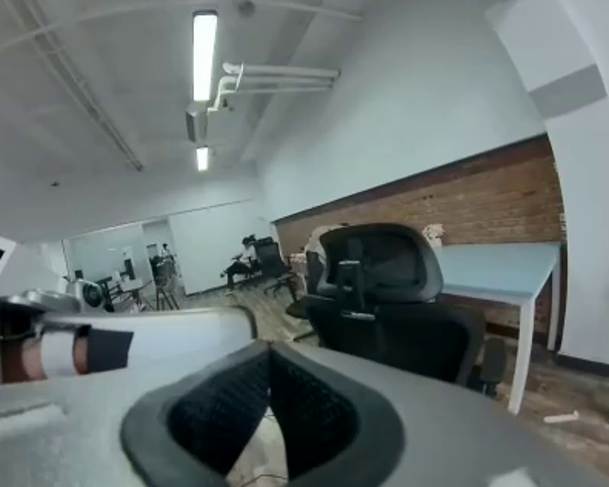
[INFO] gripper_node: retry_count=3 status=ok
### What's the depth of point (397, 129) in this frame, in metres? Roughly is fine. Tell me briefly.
Point (397, 129) sits about 2.0 m away.

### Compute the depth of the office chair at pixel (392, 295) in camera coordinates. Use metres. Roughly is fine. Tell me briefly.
I'd say 0.5 m.

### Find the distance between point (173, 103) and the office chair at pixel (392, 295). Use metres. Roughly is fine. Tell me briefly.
I'd say 4.0 m.

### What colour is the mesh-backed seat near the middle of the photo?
Black

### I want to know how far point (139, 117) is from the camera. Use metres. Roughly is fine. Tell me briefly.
2.9 m or so.

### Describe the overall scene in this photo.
This is a wide, tilted view of an indoor workspace with long ceiling lights, pale walls and a section of exposed brick. A mesh-backed swivel seat stands beside a table on the right, and a person is seated farther back in the room. Dark gripper parts fill the bottom of the view.

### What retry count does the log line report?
3

